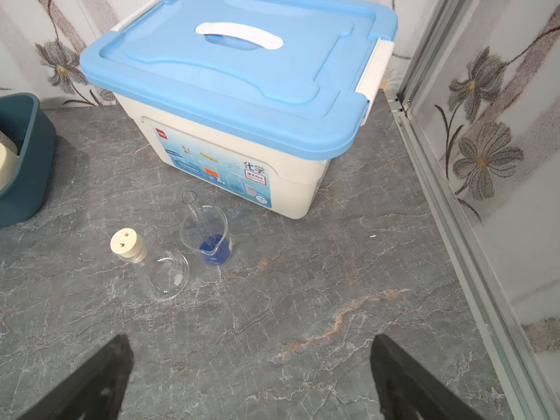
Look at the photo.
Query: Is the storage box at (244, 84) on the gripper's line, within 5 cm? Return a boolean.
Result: False
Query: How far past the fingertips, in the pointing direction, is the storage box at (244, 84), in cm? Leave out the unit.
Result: 20.8
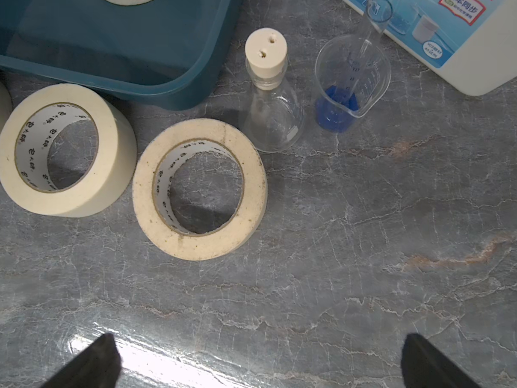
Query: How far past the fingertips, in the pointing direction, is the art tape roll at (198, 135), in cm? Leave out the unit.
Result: 18.8
